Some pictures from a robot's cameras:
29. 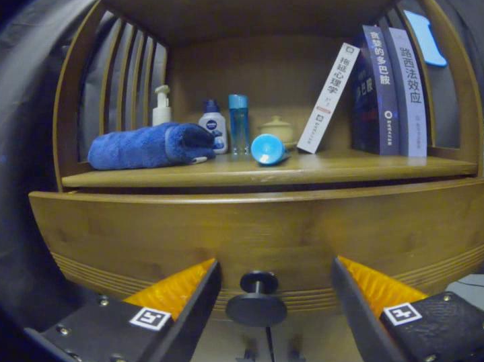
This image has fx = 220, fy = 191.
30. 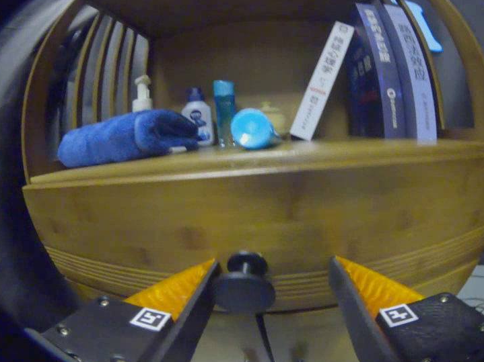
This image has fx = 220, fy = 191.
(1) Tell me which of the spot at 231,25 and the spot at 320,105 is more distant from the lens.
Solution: the spot at 231,25
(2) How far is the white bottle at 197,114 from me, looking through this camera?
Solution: 0.41m
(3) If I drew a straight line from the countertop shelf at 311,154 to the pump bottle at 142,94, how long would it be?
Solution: 0.40m
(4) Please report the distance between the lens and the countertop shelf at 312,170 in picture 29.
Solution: 0.17m
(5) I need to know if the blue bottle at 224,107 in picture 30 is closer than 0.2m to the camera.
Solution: no
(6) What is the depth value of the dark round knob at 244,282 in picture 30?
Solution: 0.11m
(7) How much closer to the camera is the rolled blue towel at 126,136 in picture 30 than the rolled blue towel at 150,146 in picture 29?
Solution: 0.05m
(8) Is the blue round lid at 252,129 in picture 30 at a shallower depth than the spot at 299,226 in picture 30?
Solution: no
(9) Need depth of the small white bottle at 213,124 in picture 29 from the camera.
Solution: 0.46m
